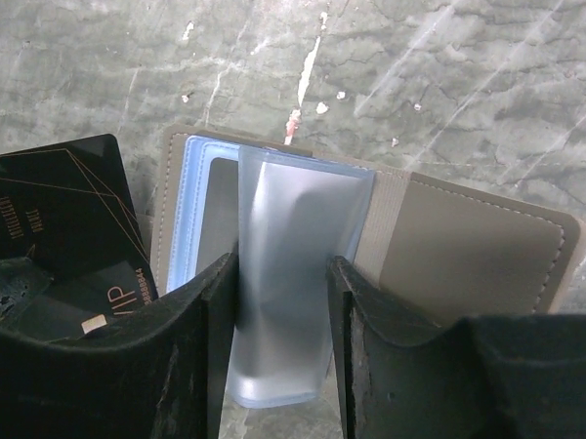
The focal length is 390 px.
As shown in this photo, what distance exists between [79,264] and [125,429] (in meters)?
0.098

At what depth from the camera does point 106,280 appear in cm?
15.3

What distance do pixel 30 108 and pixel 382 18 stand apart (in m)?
0.147

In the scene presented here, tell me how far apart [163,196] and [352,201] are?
0.258ft

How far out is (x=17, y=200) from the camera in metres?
0.127

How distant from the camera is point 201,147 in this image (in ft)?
0.495

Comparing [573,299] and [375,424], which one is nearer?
[375,424]

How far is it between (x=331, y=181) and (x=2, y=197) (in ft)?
0.355

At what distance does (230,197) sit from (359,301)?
0.237 feet

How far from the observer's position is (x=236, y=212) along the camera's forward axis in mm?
148

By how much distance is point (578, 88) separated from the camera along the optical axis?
0.134m

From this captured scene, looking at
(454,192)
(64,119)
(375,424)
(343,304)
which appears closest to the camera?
(375,424)

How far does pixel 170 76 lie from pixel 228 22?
3.1cm

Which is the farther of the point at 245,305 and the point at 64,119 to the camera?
the point at 64,119

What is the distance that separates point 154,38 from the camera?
148 millimetres

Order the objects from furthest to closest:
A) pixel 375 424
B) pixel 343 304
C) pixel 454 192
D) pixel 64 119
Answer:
pixel 64 119 → pixel 454 192 → pixel 343 304 → pixel 375 424

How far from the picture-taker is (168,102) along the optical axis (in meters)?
0.153

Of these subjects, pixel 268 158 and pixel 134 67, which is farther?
pixel 134 67

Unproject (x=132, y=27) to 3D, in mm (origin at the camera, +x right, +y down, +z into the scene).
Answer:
(-62, -75, 148)

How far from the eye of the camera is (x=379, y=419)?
0.240 feet

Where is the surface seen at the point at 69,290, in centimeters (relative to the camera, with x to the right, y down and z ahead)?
(-8.4, 2.7, 14.4)

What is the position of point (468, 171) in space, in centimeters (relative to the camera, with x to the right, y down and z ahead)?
(6.7, -1.8, 14.5)

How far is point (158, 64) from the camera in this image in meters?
0.150
